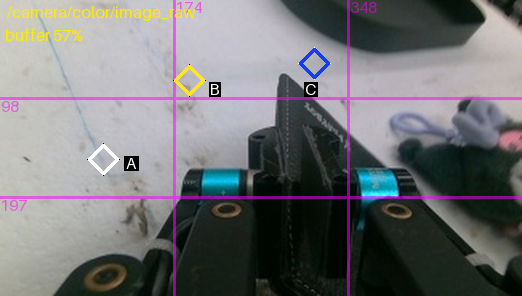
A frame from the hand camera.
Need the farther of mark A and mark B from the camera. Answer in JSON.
{"result": "mark B"}
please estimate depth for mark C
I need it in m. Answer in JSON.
{"result_m": 0.277}
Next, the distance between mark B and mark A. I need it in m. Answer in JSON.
{"result_m": 0.076}
